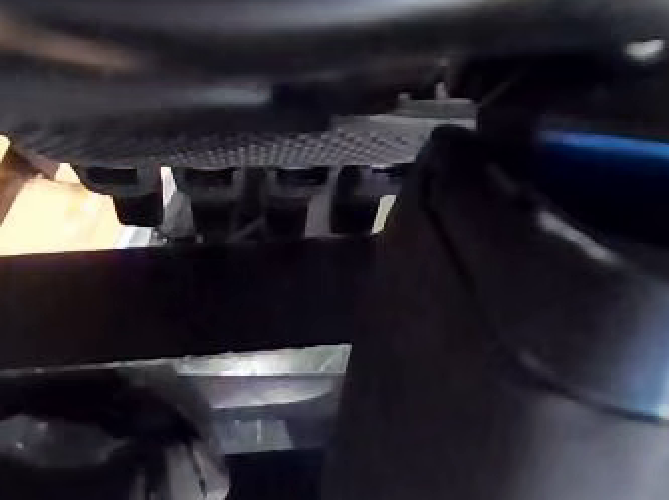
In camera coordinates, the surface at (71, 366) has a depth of 4.3 inches.
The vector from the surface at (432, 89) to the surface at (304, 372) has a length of 3.8 inches.
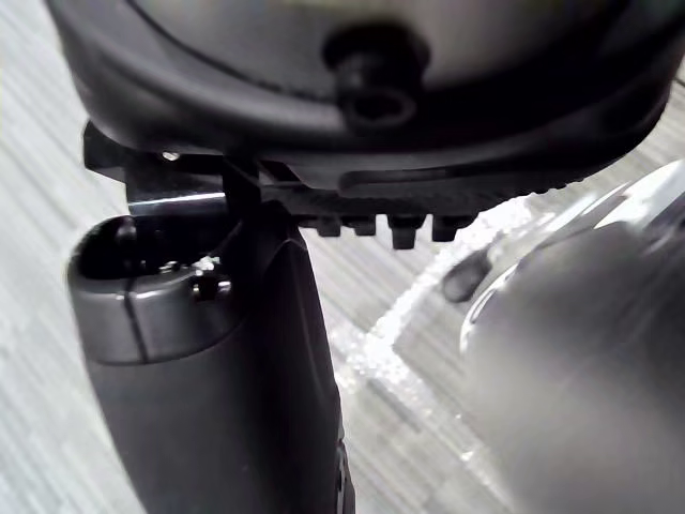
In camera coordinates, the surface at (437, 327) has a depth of 23.4 inches.
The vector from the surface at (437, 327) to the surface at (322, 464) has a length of 21.8 inches.
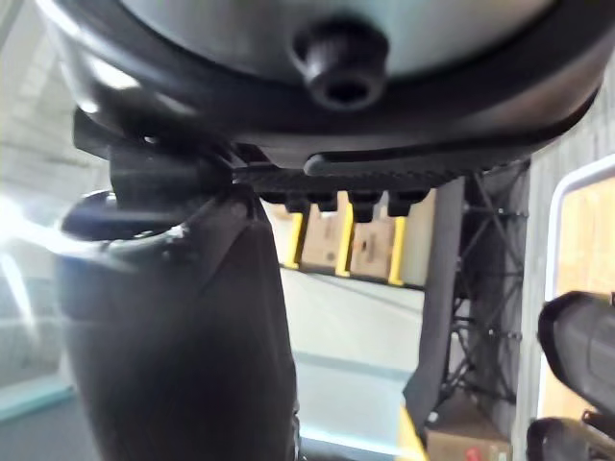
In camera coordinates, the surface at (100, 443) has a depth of 2.6 inches.
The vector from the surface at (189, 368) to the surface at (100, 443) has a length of 1.2 inches.
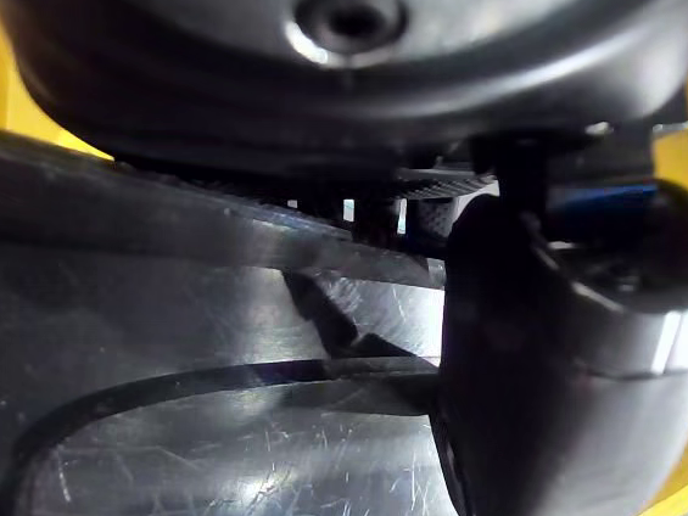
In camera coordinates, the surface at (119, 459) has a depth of 3.5 inches.
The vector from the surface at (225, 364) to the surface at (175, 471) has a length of 1.3 inches.
